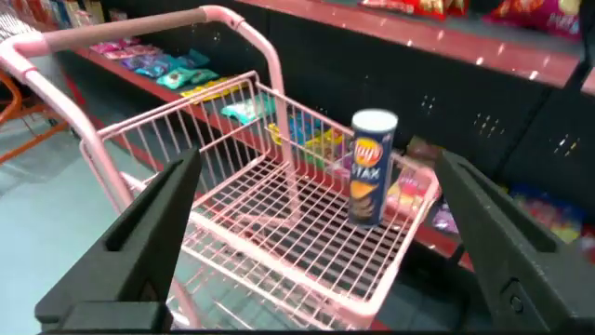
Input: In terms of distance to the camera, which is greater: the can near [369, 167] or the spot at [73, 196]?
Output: spot at [73, 196]
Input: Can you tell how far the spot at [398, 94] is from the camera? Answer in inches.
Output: 35.5
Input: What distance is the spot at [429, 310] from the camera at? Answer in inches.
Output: 37.6
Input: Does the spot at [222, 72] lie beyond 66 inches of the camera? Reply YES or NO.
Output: NO
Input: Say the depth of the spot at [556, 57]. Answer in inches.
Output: 17.4
